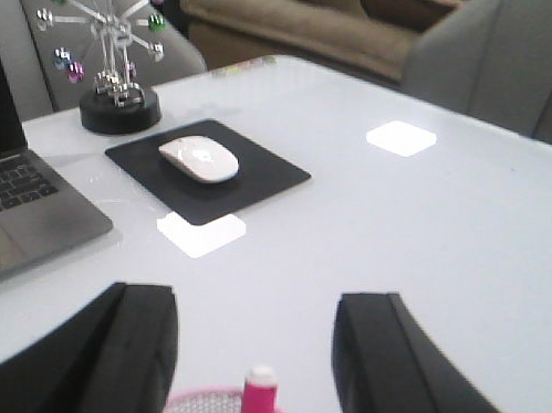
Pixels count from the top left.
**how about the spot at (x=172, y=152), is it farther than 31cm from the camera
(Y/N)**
Y

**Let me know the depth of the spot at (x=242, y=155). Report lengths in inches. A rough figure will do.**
26in

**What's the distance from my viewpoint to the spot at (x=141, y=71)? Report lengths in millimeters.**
921mm

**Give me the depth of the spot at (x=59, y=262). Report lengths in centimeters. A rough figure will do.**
49cm

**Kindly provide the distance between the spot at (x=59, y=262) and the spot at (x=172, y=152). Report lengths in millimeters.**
188mm

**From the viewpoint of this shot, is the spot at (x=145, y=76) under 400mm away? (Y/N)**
N

